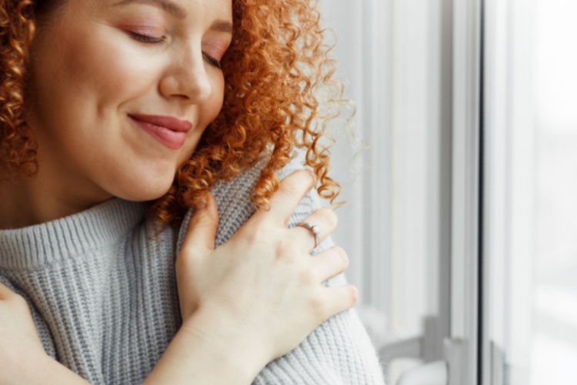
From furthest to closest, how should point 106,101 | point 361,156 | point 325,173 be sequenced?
point 361,156
point 325,173
point 106,101

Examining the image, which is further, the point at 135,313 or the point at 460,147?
the point at 460,147

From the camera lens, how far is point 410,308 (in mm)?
1576

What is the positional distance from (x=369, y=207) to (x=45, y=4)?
0.84 metres

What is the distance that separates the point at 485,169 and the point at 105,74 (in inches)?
20.7

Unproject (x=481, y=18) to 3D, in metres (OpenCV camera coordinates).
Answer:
(0.24, -0.21, 1.24)

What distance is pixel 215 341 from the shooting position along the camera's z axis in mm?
894

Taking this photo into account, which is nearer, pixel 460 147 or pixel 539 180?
pixel 539 180

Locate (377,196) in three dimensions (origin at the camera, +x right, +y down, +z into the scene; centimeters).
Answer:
(15, 1, 171)

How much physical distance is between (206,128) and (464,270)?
0.40 meters

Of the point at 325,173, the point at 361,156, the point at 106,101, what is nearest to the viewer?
the point at 106,101

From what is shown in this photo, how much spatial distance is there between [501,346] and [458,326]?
10 cm

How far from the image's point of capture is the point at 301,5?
122cm

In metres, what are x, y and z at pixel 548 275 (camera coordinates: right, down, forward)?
(0.27, 0.09, 1.03)

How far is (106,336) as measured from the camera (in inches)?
39.9

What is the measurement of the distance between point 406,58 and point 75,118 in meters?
0.72

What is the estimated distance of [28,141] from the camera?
1.06 metres

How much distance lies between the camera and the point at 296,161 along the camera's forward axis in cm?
116

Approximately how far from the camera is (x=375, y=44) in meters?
1.71

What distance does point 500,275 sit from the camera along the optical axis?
1.21 metres

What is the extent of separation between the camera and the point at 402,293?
1618 millimetres

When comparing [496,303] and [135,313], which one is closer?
[135,313]

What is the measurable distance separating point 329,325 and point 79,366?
0.86 feet
